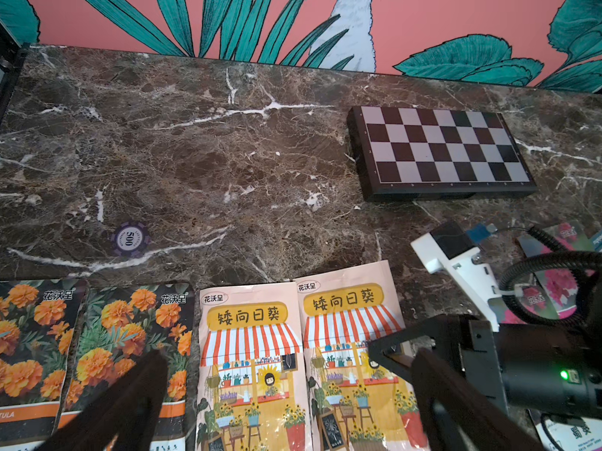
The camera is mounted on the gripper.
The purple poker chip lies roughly 270 mm from the fingertips.
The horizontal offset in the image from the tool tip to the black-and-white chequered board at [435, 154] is 224 mm to the right.
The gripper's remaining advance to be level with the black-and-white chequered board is 319 mm.
